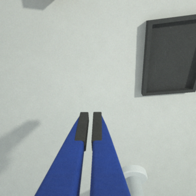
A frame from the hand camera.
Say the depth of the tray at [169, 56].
21.5 centimeters
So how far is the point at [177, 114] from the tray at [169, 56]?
13.8 centimeters
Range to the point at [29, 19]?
19.8 centimeters
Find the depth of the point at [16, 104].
28.4 centimeters
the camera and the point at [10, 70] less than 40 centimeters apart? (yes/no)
yes
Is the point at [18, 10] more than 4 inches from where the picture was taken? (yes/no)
yes
